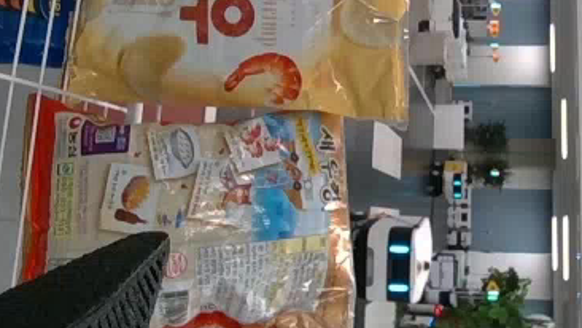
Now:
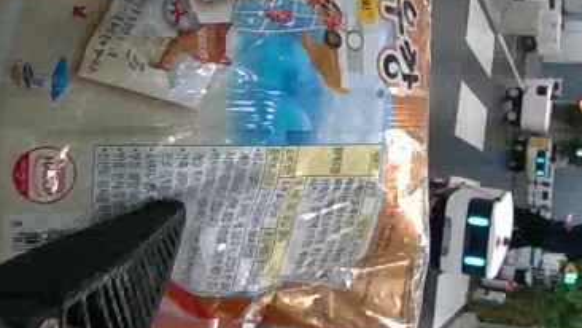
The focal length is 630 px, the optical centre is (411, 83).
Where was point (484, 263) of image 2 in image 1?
[407, 289]
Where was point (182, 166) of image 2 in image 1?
[234, 254]
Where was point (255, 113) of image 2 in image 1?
[264, 226]
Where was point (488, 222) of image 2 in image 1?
[409, 248]
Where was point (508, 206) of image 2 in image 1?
[426, 232]
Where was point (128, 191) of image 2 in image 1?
[211, 268]
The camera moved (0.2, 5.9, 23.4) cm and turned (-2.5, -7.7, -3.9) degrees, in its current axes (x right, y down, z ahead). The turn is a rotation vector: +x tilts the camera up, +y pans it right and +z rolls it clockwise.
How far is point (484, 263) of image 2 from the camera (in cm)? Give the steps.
Match in image 1: (407, 289)
Lens distortion: small
Without the rotation = (407, 289) rotated by (2.5, 7.7, 3.9) degrees = (478, 262)
Parallax in x = 478 - 484 = -6 px, too small to triangulate
Estimated depth ≈ 402.1 cm
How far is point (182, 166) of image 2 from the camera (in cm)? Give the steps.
Match in image 1: (234, 254)
Lens distortion: small
Without the rotation = (234, 254) rotated by (2.5, 7.7, 3.9) degrees = (314, 211)
Parallax in x = 314 - 182 = 132 px
Pixels from centre = 314 - 411 = -97 px
Depth = (focal length * move right - pixels from centre * move ahead) / parallax = (630 * 0.2 - (-97) * 23.4) / 132 = (126 - (-2269.8)) / 132 = 2395.8 / 132 = 18.2 cm
